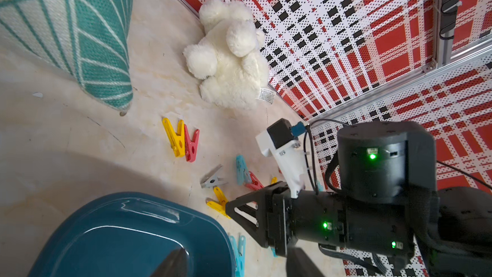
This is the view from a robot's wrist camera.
lateral delta fingertips to the light blue clothespin at x=243, y=173

right: 0.6 inches

Relative to the hand, does the yellow clothespin at x=177, y=139 fall on the left or right?

left

How far is the yellow clothespin at x=177, y=139 beyond where the jaws currently end, along the gripper axis?

about 7.4 inches

Range to the light blue clothespin at x=243, y=173?

about 14.4 inches

